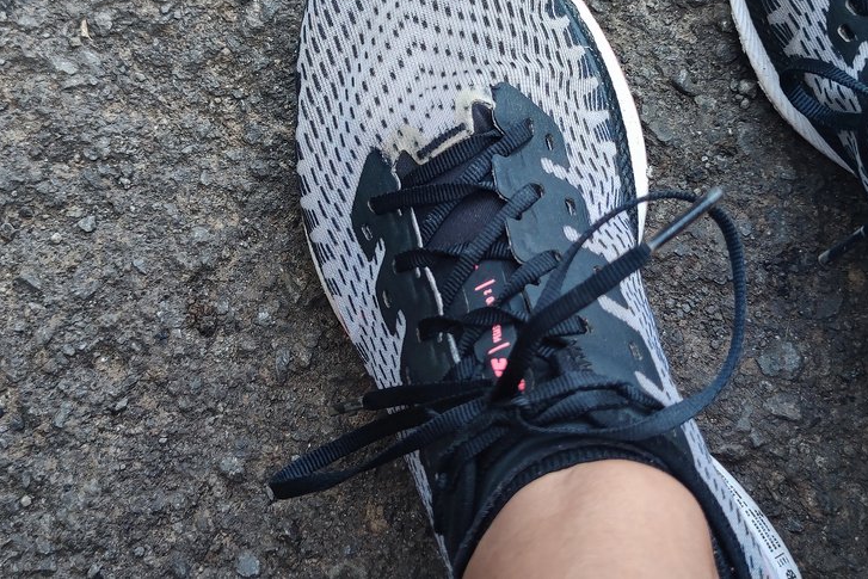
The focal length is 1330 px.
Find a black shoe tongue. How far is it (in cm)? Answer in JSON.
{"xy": [462, 235], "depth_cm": 43.8}
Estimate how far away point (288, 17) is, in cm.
44.9
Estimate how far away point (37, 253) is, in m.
0.43
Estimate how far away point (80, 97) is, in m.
0.44
